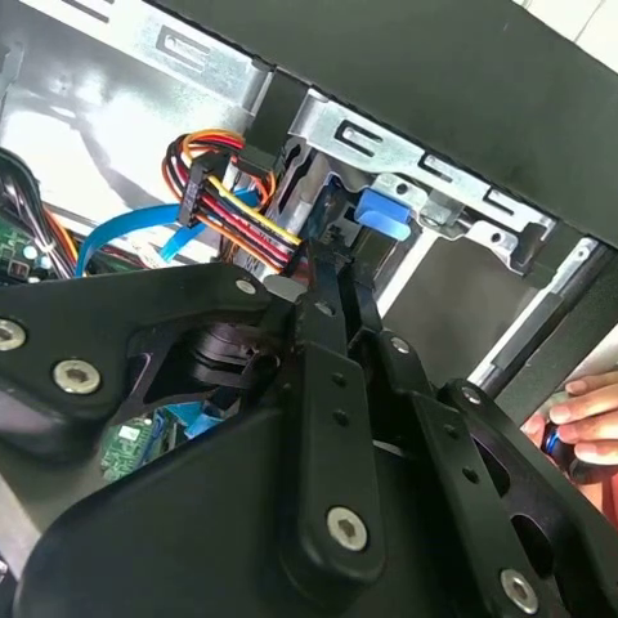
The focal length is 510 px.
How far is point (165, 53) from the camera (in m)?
0.116
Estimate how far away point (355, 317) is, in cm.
13.8
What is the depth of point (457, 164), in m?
0.134
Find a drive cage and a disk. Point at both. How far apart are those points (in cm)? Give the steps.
Drive cage: at (452, 180), depth ≈ 13.9 cm
Disk: at (381, 213), depth ≈ 15.0 cm
Offset across the image ≈ 1.9 cm
Depth offset = 15.0 − 13.9 = 1.1 cm
Distance = √(offset across the image² + depth offset²) = √(1.9² + 1.1²) = 2.2 cm
